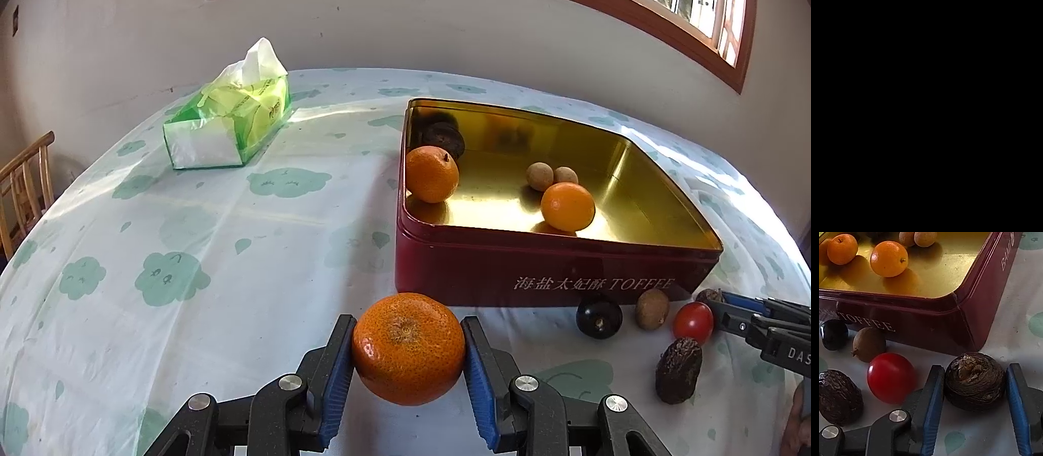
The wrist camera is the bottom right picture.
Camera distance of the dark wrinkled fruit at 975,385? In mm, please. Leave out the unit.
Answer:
111
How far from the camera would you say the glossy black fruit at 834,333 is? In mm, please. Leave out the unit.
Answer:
180
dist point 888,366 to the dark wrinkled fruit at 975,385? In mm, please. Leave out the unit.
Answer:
50
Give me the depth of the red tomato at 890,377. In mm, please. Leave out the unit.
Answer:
128
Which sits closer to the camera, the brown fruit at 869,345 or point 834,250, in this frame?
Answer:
brown fruit at 869,345
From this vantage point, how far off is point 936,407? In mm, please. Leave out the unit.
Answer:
100
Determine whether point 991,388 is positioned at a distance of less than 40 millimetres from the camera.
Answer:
no
